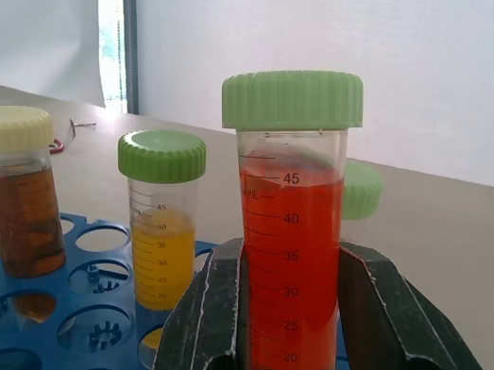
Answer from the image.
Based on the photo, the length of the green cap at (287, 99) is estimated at 3.1 cm.
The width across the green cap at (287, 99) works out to 1.2 cm.
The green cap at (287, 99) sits 7.5 cm from the camera.
